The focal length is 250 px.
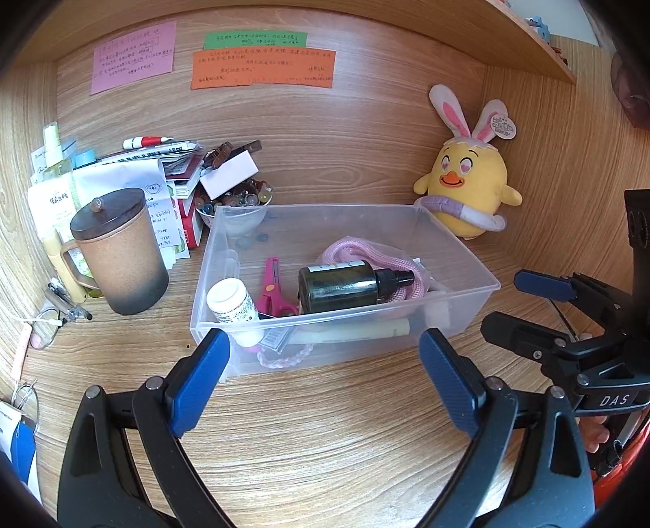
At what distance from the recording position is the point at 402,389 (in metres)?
0.19

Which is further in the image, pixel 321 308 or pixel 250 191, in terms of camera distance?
pixel 250 191

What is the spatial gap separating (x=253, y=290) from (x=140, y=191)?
163mm

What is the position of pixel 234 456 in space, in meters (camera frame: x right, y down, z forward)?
(-0.064, 0.138, 0.129)

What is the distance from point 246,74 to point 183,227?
0.23 meters

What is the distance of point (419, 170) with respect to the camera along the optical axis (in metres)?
0.44

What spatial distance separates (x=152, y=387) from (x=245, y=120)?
35.5 centimetres

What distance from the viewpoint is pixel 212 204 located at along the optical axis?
0.29 metres

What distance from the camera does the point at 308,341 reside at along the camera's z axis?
165 mm

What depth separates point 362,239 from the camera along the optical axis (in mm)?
284

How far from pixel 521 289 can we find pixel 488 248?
268mm

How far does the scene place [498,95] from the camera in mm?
309

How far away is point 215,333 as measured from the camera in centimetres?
10.1

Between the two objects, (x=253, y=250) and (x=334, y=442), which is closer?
(x=334, y=442)

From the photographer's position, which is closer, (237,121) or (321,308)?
(321,308)

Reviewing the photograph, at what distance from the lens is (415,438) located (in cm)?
15.0

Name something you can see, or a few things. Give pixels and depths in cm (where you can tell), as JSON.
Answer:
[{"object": "white pill bottle", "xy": [231, 302], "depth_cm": 15.5}, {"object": "brown lidded mug", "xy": [121, 252], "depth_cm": 16.9}, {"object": "clear plastic bin", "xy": [467, 260]}, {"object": "dark green spray bottle", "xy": [337, 284], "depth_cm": 17.4}, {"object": "yellow plush chick", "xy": [467, 182], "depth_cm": 32.9}]

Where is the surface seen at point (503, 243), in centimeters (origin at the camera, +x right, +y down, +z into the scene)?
(34.2, -3.6, 39.0)
